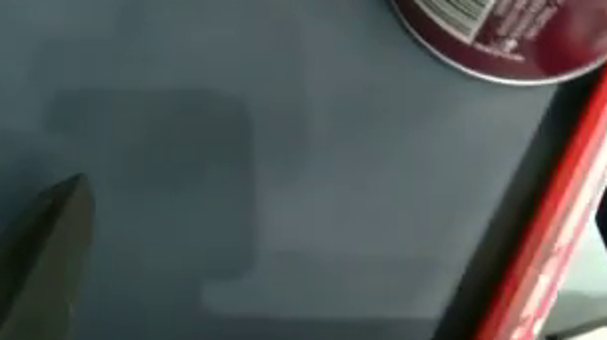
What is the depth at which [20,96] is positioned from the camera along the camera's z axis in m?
0.16

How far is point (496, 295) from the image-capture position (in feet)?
0.50

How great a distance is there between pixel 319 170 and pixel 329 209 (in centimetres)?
1.0

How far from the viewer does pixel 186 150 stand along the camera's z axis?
0.15 m

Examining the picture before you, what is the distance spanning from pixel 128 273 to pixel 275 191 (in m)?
0.04

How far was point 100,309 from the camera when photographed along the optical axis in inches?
5.61

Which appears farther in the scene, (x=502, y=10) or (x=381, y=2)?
(x=381, y=2)

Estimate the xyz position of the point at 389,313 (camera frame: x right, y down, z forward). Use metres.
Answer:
(0.019, 0.032, 0.143)

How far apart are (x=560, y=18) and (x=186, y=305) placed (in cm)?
9.9

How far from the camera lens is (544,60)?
15.0 cm

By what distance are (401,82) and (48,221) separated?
3.55 inches

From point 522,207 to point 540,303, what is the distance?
2.3cm

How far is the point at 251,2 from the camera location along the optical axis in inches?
6.65

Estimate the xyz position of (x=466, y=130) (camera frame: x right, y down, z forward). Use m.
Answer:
(0.039, -0.009, 0.157)

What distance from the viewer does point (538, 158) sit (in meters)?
0.16

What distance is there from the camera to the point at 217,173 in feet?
0.50

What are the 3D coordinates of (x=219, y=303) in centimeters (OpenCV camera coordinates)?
(-1.8, 3.0, 14.3)

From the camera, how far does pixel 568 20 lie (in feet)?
0.44

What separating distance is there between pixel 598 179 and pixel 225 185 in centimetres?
9.1
